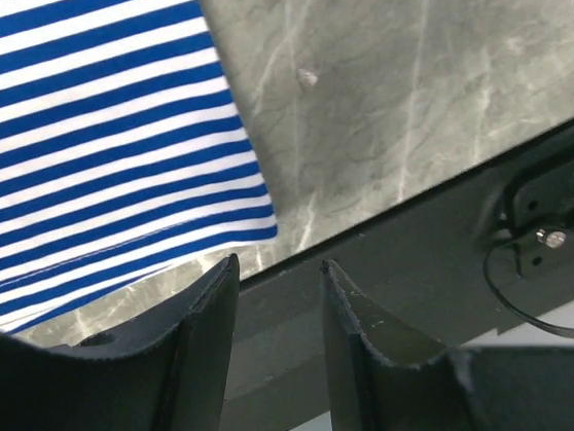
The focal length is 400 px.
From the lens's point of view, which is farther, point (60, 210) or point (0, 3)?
point (60, 210)

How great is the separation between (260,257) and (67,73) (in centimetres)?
10.7

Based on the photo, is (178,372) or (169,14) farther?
(169,14)

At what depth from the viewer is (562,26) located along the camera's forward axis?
16.8 cm

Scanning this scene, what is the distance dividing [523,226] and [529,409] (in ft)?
0.68

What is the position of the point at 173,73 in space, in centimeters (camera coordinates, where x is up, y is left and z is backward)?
(5.1, 4.0, -14.4)

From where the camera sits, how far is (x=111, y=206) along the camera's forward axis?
164 mm

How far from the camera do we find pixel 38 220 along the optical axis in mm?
160

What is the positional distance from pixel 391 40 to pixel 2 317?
7.94 inches

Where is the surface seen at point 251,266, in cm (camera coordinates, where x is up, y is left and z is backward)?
(-2.5, 1.7, -19.4)

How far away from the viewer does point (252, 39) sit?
0.478 ft

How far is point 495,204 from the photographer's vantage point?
0.673 ft

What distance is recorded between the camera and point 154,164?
15.9cm

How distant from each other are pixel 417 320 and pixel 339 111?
13.5 cm

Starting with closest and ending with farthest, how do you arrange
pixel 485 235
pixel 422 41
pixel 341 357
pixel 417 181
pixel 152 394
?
1. pixel 152 394
2. pixel 341 357
3. pixel 422 41
4. pixel 417 181
5. pixel 485 235

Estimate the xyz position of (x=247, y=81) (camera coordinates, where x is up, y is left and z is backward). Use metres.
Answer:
(0.050, 0.015, -0.153)

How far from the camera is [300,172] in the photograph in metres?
0.17

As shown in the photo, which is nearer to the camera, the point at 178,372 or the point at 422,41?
the point at 178,372

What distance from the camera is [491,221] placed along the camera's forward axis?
0.21 meters

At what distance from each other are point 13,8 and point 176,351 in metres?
0.12

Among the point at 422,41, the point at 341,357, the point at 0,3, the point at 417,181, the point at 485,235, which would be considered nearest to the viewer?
the point at 341,357

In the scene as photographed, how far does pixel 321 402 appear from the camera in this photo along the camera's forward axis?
25.0 cm
